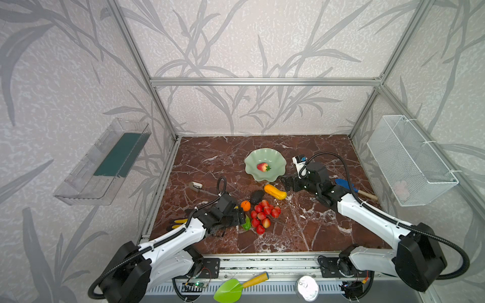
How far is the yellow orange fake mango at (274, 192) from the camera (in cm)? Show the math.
Real span ≈ 11.9 cm
Edges: (264, 187), (285, 197)
Span in pixels = sqrt((285 - 264)^2 + (197 - 187)^2) = 23 px
Focal length ≈ 190 px
Distance from the camera = focal length * real span / span in pixels = 190 * 11.9 / 23 = 98.3 cm
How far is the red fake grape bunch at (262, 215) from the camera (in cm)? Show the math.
Real span ≈ 13.3 cm
Edges: (253, 226), (272, 204)
Span in pixels = sqrt((272 - 253)^2 + (226 - 204)^2) = 29 px
Distance from the camera = focal length * real span / span in pixels = 190 * 13.3 / 29 = 87.1 cm
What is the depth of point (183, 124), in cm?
120.6
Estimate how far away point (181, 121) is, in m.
1.186
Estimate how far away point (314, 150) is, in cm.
117.2
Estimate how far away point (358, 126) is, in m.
1.185
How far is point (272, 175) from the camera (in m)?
1.043
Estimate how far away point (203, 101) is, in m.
1.076
